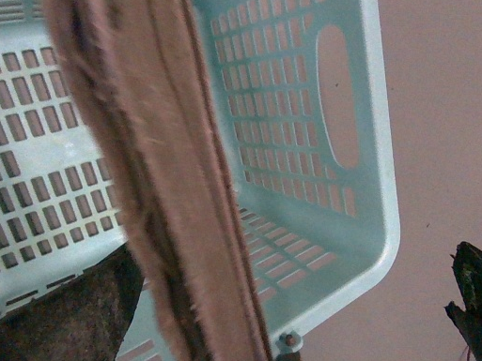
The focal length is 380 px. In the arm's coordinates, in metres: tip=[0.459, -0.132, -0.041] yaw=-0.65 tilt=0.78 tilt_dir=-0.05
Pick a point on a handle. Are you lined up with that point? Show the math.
Handle: at (148, 131)
Where the gripper would land, going straight down: (57, 164)
Error right in the picture ≈ -0.043 m, ignoring height (the point only appears right of the landing spot because of the viewpoint)
Error up in the picture ≈ 0.032 m
Picture right, in the arm's axes = (cos(yaw), sin(yaw)) = (cos(-0.65), sin(-0.65)) = (0.796, -0.605)
Picture up, in the arm's axes = (-sin(yaw), cos(yaw)) = (0.605, 0.796)
Move = error right * picture right + error up * picture up = -0.043 * (0.796, -0.605) + 0.032 * (0.605, 0.796) = (-0.015, 0.051) m
New position = tip + move = (0.459, -0.132) + (-0.015, 0.051) = (0.444, -0.081) m
Length of the move = sqrt((-0.015)^2 + 0.051^2) = 0.053 m
Lined up (within 0.02 m)? 0.053 >= 0.02, so no
